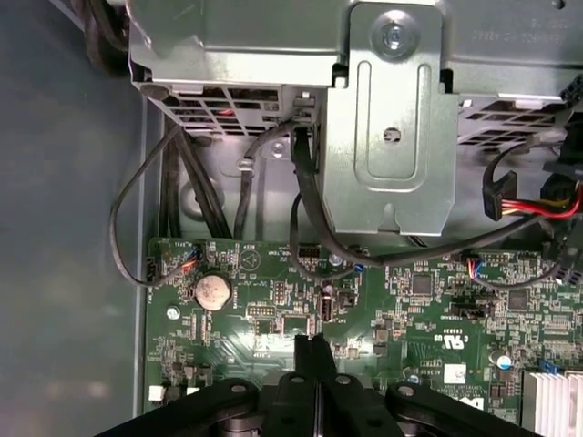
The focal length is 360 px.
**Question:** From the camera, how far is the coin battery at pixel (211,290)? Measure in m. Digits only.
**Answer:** 0.21

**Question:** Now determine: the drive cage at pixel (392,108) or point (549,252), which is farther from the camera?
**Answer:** point (549,252)

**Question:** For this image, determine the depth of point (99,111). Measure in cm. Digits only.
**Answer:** 16

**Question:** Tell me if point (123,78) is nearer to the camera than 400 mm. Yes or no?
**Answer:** Yes.

